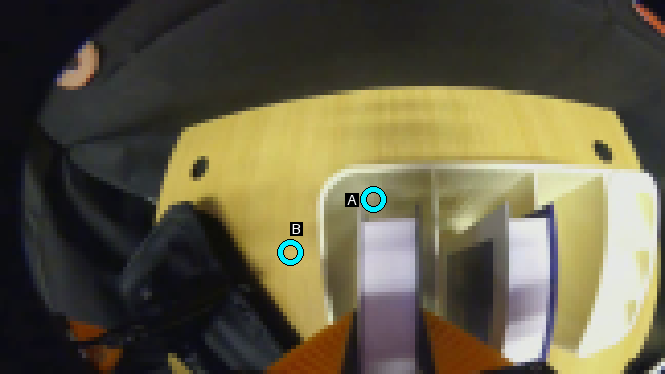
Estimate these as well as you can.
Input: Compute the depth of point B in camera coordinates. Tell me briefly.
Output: The depth of point B is 36.1 cm.
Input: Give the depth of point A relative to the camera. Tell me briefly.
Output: Point A has a depth from the camera of 23.3 cm.
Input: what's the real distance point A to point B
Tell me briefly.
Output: A string stretched from point A to point B would measure 19.3 cm.
